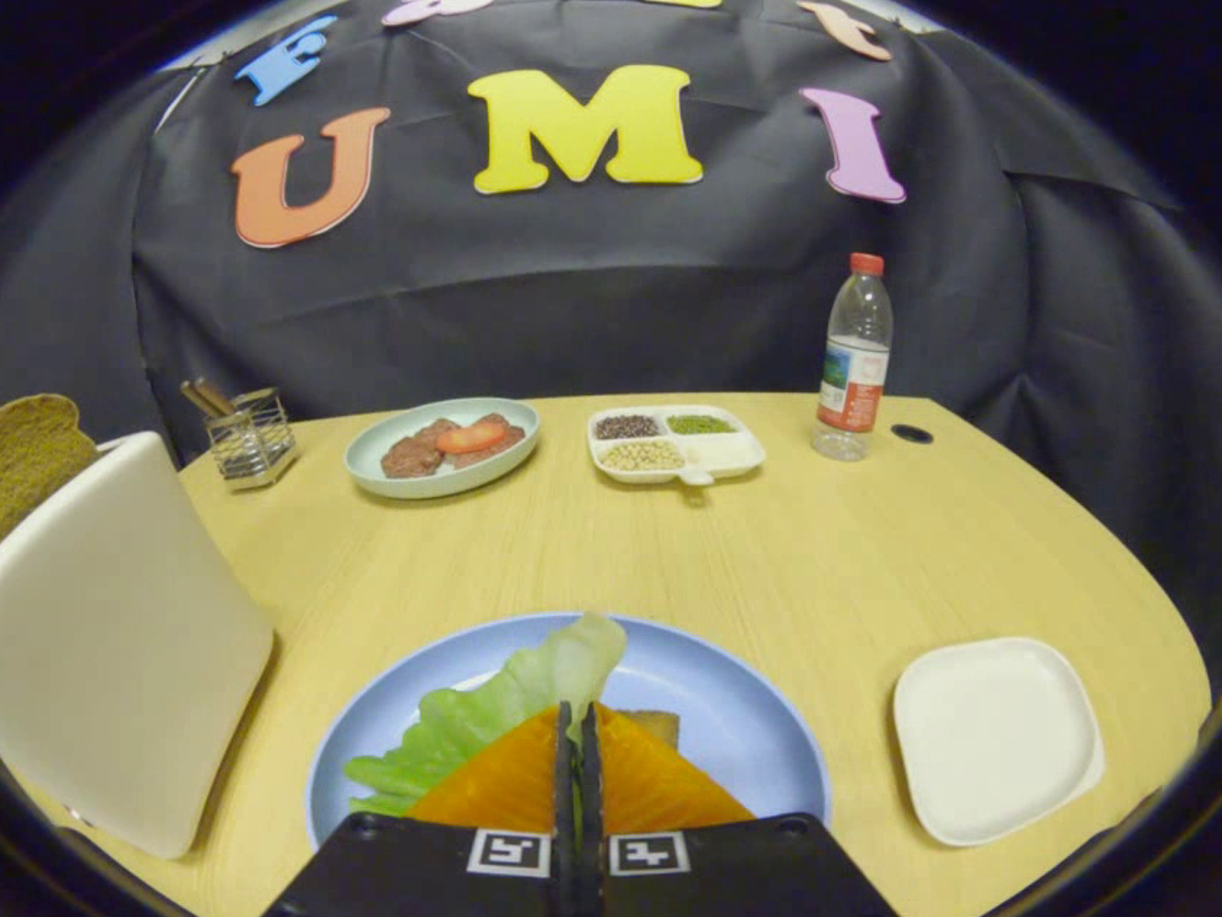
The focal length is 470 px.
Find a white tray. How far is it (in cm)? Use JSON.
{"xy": [721, 454], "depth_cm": 41.2}
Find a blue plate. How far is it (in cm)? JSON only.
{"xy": [747, 739], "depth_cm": 16.5}
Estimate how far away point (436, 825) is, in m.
0.063
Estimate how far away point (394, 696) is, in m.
0.189
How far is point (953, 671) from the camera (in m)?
0.182
